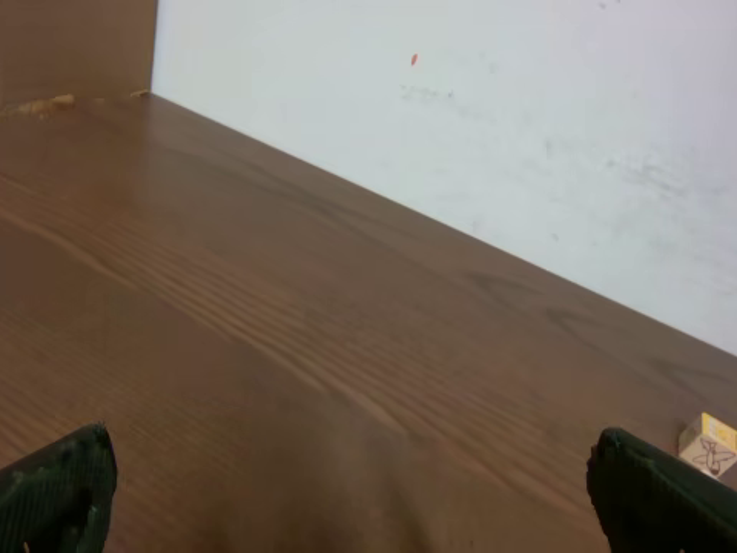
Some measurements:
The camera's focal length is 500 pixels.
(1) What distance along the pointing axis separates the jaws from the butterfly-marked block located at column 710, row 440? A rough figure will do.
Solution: roughly 21cm
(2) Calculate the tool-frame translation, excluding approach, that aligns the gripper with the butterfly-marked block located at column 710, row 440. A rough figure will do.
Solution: right by 27cm and down by 20cm
